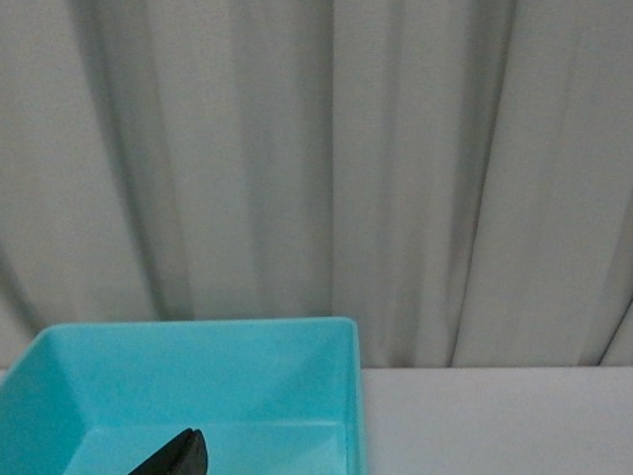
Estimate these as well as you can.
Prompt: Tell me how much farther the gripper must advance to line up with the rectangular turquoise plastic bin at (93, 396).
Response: Close to 27.7 centimetres.

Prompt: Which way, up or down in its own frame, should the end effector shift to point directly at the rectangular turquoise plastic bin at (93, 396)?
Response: Move the gripper down.

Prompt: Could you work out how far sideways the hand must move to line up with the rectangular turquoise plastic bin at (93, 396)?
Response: That's 23.4 centimetres to the left.

